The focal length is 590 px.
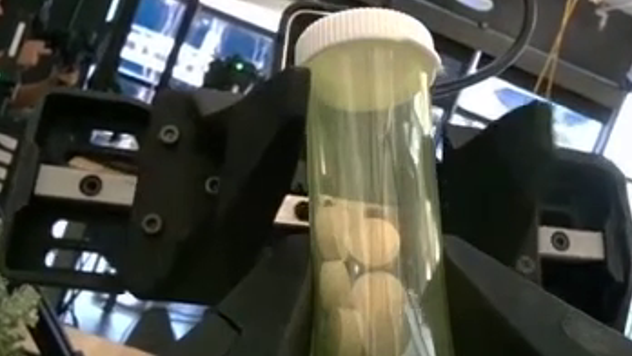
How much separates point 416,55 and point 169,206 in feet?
0.247

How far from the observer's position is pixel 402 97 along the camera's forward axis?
0.095 metres

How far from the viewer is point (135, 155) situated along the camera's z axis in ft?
0.544

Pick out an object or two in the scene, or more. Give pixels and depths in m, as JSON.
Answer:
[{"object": "pale green bottle", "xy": [375, 207], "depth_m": 0.091}]

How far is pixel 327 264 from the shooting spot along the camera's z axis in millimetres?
92

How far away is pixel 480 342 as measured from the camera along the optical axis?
0.278 ft

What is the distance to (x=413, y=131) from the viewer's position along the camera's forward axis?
9.5 cm

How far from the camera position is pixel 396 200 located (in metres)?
0.091

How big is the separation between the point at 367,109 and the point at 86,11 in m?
3.778

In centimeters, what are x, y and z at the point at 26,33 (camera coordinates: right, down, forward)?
(-81.6, -40.7, 167.4)

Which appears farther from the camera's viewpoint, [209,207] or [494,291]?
[209,207]

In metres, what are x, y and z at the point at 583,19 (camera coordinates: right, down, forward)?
(1.818, -1.078, 3.932)

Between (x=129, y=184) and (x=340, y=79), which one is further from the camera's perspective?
(x=129, y=184)

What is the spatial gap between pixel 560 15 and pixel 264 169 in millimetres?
4291

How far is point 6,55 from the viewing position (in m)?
1.664

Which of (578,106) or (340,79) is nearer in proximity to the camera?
(340,79)

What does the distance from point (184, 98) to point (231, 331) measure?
0.091 m

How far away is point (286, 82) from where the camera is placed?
0.100 meters
